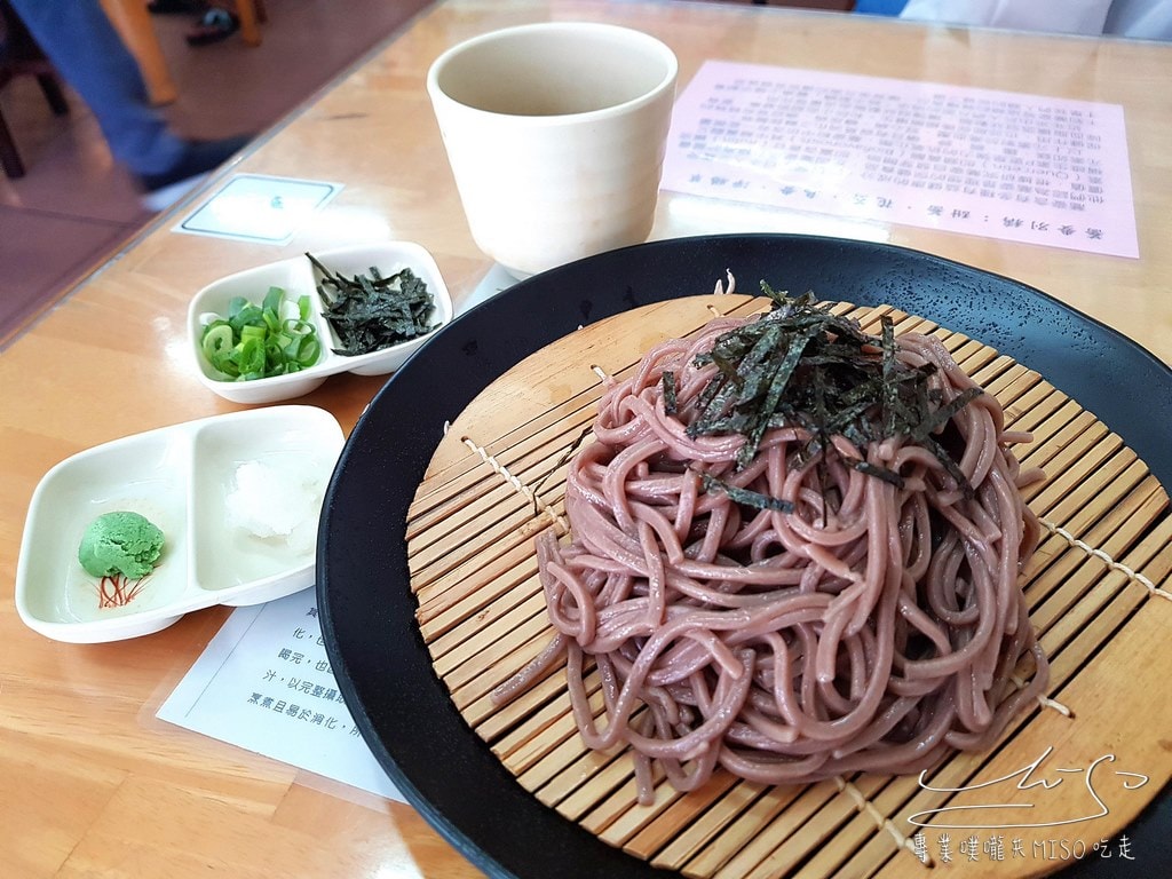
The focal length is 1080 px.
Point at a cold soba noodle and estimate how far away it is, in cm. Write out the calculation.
Position in the image: (794, 556)
Edge pixels: (495, 697), (1024, 477)
Apparent size = √((1024 - 495)² + (697 - 477)²) = 573 px
Real size ≈ 14.6 cm
Depth = focal length · real size / apparent size = 1080 · 14.6 / 573 = 27.5 cm
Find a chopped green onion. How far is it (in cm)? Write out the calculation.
Position in the image: (261, 338)
Edge pixels: (200, 349), (315, 327)
Apparent size = √((315 - 200)² + (349 - 327)²) = 117 px
Real size ≈ 4.1 cm
Depth = focal length · real size / apparent size = 1080 · 4.1 / 117 = 37.8 cm
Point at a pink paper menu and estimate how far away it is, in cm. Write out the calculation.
Position in the image: (909, 156)
Edge pixels: (673, 125), (1130, 184)
Apparent size = √((1130 - 673)² + (184 - 125)²) = 461 px
Real size ≈ 20.6 cm
Depth = focal length · real size / apparent size = 1080 · 20.6 / 461 = 48.3 cm
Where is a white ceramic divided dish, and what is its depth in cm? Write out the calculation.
Position in the image: (183, 519)
Edge pixels: (16, 595), (342, 441)
Apparent size = √((342 - 16)² + (595 - 441)²) = 361 px
Real size ≈ 11.0 cm
Depth = focal length · real size / apparent size = 1080 · 11.0 / 361 = 32.9 cm
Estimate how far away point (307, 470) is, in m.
0.346
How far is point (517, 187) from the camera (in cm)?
36.5
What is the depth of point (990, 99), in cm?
51.3
